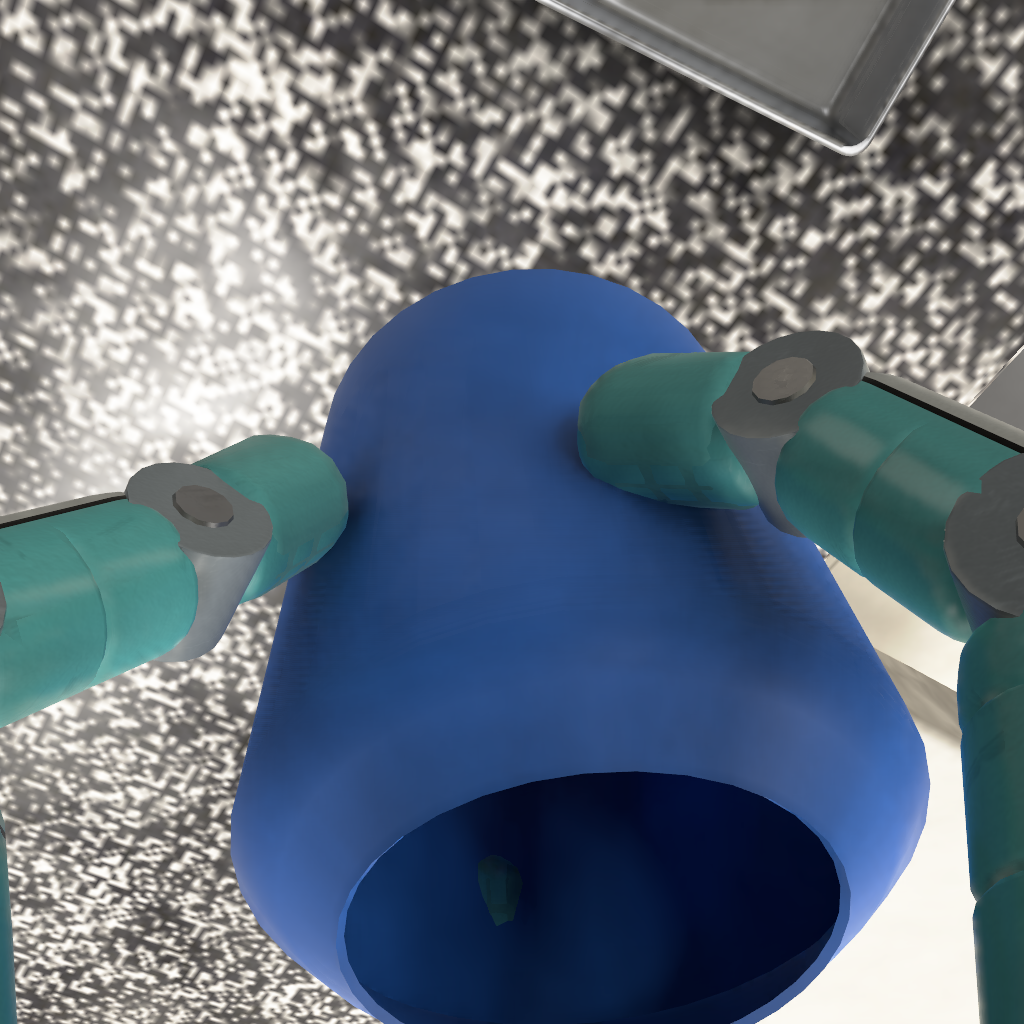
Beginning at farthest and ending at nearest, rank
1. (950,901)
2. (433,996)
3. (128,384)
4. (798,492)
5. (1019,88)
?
(950,901), (128,384), (1019,88), (433,996), (798,492)

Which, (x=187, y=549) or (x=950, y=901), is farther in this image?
(x=950, y=901)

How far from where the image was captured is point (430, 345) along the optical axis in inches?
6.19

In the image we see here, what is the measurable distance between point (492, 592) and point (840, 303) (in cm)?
25.6

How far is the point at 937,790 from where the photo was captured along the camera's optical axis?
575 millimetres

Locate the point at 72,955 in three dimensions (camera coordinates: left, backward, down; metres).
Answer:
(0.236, -0.492, 0.238)

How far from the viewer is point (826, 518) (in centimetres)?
8.6

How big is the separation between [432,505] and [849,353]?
0.052 m

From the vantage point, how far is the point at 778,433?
90 millimetres

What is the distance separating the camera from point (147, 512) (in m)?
0.094

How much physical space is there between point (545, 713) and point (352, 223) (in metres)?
0.240

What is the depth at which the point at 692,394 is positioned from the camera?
10.0 centimetres

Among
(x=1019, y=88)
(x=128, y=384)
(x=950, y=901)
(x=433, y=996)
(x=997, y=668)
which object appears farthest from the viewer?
(x=950, y=901)

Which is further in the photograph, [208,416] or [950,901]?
[950,901]

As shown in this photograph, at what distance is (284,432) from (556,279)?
18.7cm

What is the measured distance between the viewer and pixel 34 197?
292 millimetres

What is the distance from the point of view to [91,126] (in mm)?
282

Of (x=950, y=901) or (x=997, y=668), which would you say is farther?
(x=950, y=901)

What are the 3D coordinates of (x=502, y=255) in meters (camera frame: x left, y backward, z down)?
(0.003, -0.303, -0.085)

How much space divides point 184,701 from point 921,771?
0.351 m

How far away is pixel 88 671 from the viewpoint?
0.278 feet

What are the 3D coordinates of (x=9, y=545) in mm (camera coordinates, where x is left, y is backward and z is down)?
(44, -81, 3)

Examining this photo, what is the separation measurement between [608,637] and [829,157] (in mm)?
247
